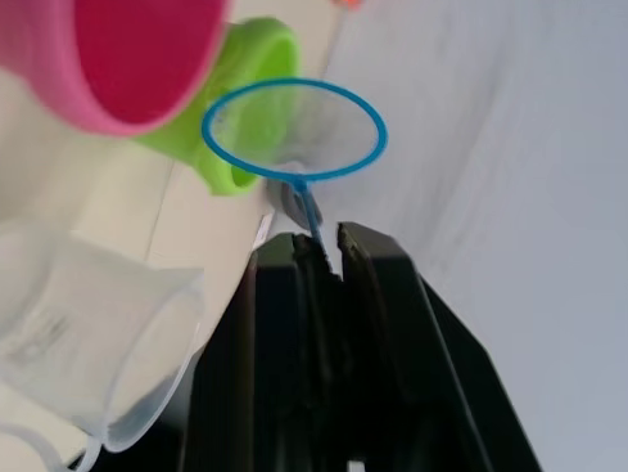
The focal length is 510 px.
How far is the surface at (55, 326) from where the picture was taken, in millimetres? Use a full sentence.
Looking through the camera, the surface at (55, 326) is about 249 millimetres away.

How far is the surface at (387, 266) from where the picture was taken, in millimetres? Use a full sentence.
Looking through the camera, the surface at (387, 266) is about 72 millimetres away.

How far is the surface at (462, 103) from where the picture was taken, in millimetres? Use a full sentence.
Looking through the camera, the surface at (462, 103) is about 686 millimetres away.

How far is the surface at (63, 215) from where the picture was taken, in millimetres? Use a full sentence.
Looking through the camera, the surface at (63, 215) is about 310 millimetres away.

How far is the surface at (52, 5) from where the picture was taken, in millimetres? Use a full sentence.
Looking through the camera, the surface at (52, 5) is about 132 millimetres away.

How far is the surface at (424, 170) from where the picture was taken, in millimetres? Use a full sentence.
Looking through the camera, the surface at (424, 170) is about 724 millimetres away.

